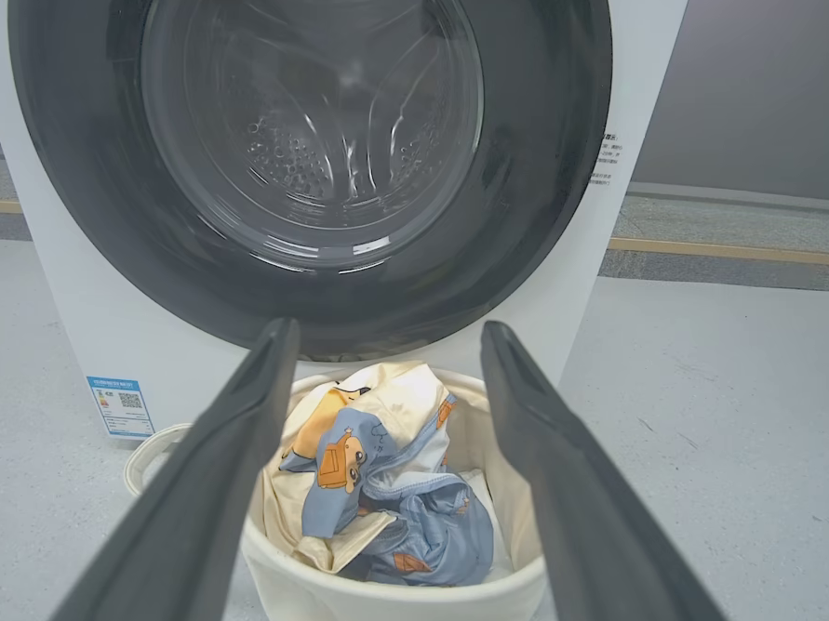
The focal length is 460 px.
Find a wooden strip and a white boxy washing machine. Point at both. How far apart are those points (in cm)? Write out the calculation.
Wooden strip: pixel (623, 244), depth ≈ 118.4 cm
White boxy washing machine: pixel (321, 141), depth ≈ 46.0 cm
Offset in the image plane ≈ 64.7 cm
Depth offset = 118.4 − 46.0 = 72.4 cm
Distance = √(offset in the image plane² + depth offset²) = √(64.7² + 72.4²) = 97.1 cm
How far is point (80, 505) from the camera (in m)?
0.586
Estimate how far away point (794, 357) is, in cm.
98.3
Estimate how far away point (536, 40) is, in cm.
34.7
